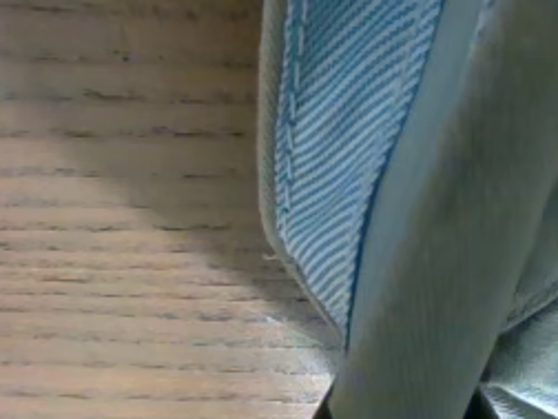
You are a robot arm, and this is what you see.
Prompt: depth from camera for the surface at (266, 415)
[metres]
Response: around 0.106 metres

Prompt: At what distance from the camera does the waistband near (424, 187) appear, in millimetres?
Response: around 72 millimetres

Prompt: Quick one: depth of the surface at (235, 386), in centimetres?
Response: around 10.1 centimetres

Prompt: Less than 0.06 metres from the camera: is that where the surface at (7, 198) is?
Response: no

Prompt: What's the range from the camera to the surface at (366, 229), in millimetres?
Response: around 80 millimetres

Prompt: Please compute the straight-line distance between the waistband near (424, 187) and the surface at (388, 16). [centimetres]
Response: around 1.8 centimetres

